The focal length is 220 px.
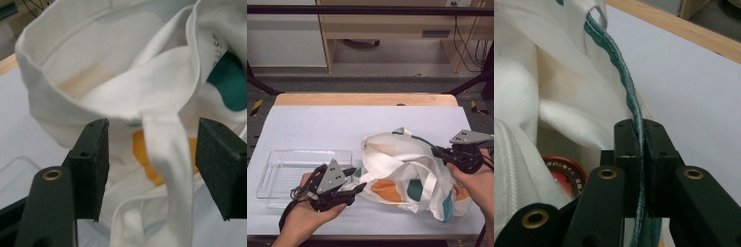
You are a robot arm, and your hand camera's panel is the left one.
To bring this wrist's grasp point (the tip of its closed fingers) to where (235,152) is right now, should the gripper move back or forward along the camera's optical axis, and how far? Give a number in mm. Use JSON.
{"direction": "back", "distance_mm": 40}

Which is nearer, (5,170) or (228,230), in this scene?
(228,230)

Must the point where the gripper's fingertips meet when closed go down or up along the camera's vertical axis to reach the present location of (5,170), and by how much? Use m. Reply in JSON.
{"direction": "down", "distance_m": 0.054}

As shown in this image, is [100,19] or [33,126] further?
[33,126]

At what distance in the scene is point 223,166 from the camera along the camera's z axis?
78 mm

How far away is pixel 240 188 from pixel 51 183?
0.195ft

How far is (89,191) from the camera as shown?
7.5 cm

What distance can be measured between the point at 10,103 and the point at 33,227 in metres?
0.372

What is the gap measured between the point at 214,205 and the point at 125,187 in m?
0.093

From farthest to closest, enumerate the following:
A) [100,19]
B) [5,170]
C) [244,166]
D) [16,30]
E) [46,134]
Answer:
[16,30], [46,134], [5,170], [100,19], [244,166]

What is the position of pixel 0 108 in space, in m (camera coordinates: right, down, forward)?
(-0.204, -0.025, 0.372)

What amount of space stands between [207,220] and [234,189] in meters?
0.167

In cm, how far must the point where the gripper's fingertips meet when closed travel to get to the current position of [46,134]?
24.1

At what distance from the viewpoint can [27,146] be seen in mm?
309

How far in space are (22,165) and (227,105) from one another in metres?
0.258

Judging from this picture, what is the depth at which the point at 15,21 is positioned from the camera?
1727 mm

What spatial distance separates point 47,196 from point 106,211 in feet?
0.575

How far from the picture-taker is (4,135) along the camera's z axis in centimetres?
33.0

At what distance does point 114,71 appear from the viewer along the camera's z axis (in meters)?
0.246

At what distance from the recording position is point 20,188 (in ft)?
0.876

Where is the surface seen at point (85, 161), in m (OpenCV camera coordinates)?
(-0.012, 0.012, 0.073)

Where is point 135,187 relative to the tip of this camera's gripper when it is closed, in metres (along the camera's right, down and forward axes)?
(-0.001, 0.059, 0.113)

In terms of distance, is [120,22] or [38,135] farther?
[38,135]

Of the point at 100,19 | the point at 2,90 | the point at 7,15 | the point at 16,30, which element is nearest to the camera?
the point at 100,19

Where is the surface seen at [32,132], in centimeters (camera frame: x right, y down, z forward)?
(-13.2, 1.3, 32.6)

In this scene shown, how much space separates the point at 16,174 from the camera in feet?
0.924

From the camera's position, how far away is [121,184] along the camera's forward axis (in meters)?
0.226
